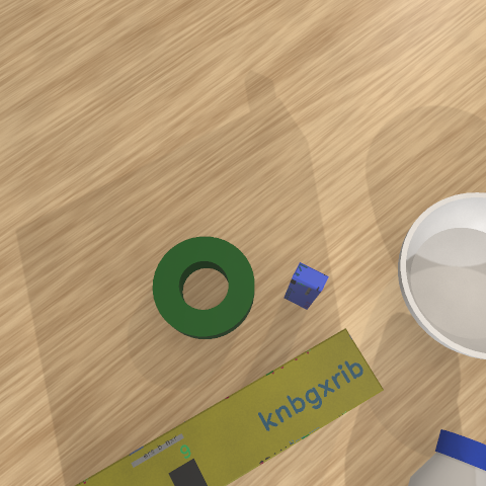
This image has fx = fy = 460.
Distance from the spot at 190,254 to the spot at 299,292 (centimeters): 7.6
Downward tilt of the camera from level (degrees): 73
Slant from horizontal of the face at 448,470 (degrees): 50
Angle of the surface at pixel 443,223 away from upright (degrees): 38
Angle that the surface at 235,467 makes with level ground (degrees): 0
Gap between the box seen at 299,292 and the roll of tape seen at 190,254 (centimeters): 2.0
